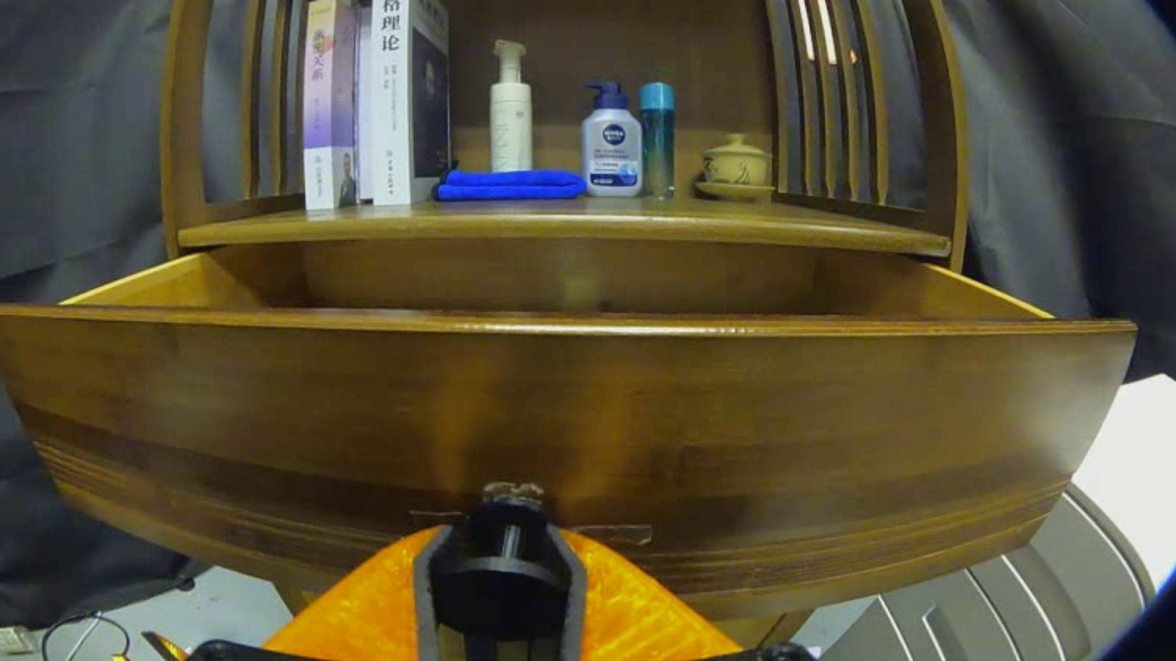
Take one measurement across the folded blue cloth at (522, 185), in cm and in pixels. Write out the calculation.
Physical size ≈ 13.8 cm
Edge pixels: (437, 185), (586, 185)
Size in pixels = 586 - 437 = 149 px
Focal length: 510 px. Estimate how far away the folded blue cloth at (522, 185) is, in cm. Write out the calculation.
Depth = focal length · physical size / size in pixels = 510 · 13.8 / 149 = 47.2 cm
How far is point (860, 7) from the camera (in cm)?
27.1
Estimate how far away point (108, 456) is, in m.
0.168
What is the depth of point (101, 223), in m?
0.651
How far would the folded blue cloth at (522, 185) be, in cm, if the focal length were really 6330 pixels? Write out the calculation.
Depth = focal length · physical size / size in pixels = 6330 · 13.8 / 149 = 586.3 cm
